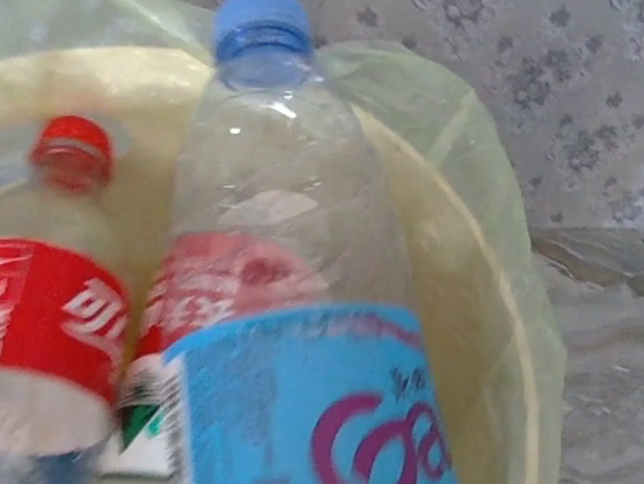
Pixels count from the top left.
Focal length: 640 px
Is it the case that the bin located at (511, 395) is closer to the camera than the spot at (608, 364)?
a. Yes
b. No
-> a. Yes
